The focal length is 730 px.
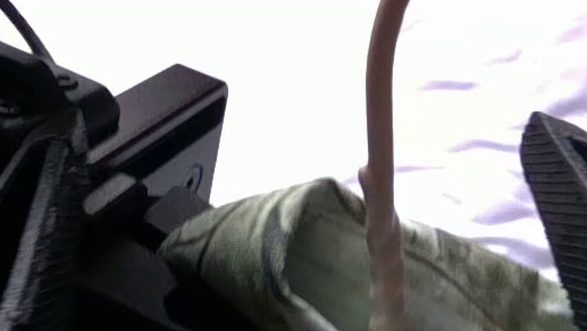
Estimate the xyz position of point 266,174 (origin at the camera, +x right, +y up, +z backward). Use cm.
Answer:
(-2.2, -0.7, -57.7)

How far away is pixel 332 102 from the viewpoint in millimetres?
608

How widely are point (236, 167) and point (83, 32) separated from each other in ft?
0.63

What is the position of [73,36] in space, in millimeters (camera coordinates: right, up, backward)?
(-194, 113, -632)

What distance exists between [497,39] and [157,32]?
0.976 feet

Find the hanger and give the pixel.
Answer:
(378, 92)

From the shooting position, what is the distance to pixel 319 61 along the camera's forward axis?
627mm

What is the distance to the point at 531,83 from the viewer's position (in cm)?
62.3

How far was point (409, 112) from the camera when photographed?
60.9 centimetres

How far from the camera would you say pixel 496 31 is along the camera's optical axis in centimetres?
64.8

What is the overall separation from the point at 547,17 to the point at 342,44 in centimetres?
18.6

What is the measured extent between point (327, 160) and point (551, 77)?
0.21 m

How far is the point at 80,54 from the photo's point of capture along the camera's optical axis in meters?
0.62

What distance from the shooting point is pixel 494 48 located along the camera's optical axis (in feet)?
2.10

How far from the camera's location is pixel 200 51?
63.1cm
